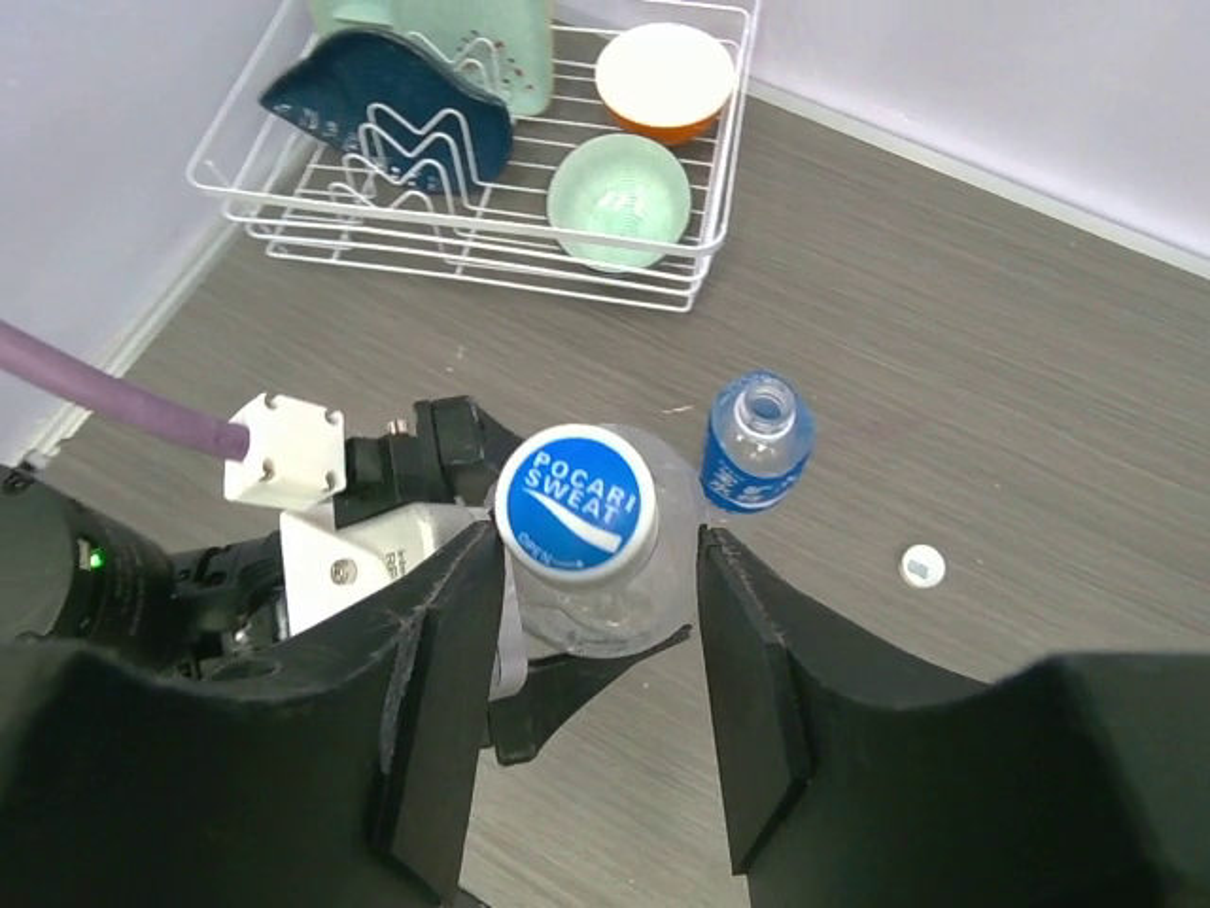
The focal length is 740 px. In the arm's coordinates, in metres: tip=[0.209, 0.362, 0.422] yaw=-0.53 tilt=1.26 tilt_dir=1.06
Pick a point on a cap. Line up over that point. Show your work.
Cap: at (577, 515)
Going straight down, the gripper lands at: (593, 542)
Offset right in the picture ≈ -0.003 m
Offset up in the picture ≈ 0.001 m
Picture right, in the arm's axes = (cos(yaw), sin(yaw)) = (cos(-0.53), sin(-0.53)) = (0.863, -0.506)
Picture up, in the arm's axes = (-sin(yaw), cos(yaw)) = (0.506, 0.863)
Move = offset right × picture right + offset up × picture up = -0.003 × (0.863, -0.506) + 0.001 × (0.506, 0.863) = (-0.002, 0.002) m
Target = tip + move = (0.209, 0.362) + (-0.002, 0.002) = (0.207, 0.364) m
Distance to move = √((-0.002)² + 0.002²) = 0.003 m
Lined up already (within 0.02 m)? 0.003 < 0.02, so yes
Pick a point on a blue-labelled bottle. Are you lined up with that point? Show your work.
Blue-labelled bottle: at (762, 426)
Going straight down, the gripper lands at: (593, 542)
Offset right in the picture ≈ 0.073 m
Offset up in the picture ≈ 0.119 m
Picture right, in the arm's axes = (cos(yaw), sin(yaw)) = (cos(-0.53), sin(-0.53)) = (0.863, -0.506)
Picture up, in the arm's axes = (-sin(yaw), cos(yaw)) = (0.506, 0.863)
Move = offset right × picture right + offset up × picture up = 0.073 × (0.863, -0.506) + 0.119 × (0.506, 0.863) = (0.123, 0.066) m
Target = tip + move = (0.209, 0.362) + (0.123, 0.066) = (0.332, 0.428) m
Distance to move = √(0.123² + 0.066²) = 0.140 m
Lined up (within 0.02 m)? 0.140 ≥ 0.02, so no
